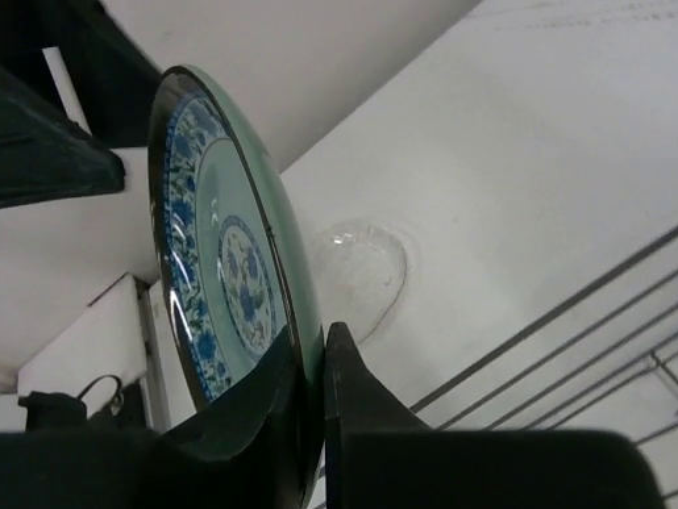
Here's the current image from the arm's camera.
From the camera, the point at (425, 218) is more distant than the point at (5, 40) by 308mm.
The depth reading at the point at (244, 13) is 602mm.
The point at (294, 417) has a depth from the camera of 81mm.
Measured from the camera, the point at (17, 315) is 775mm away.
